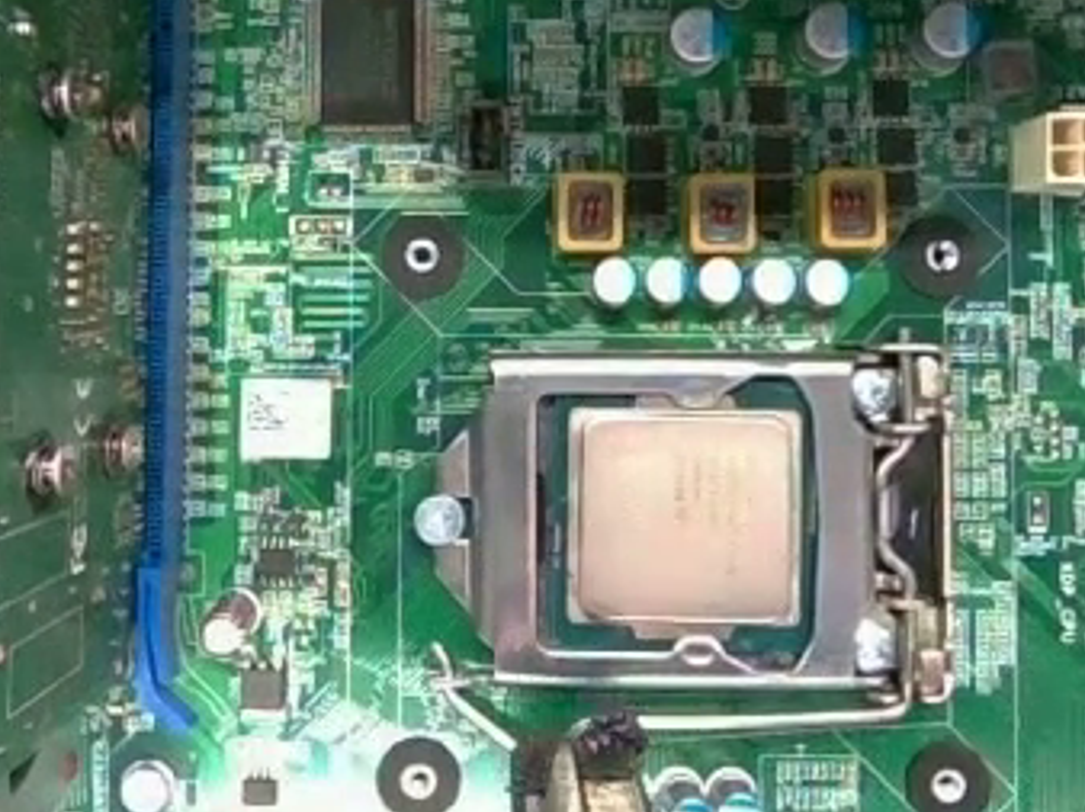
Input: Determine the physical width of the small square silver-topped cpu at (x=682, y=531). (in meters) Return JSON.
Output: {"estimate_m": 0.032}
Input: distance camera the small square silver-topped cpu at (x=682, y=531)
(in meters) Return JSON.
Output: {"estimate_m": 0.178}
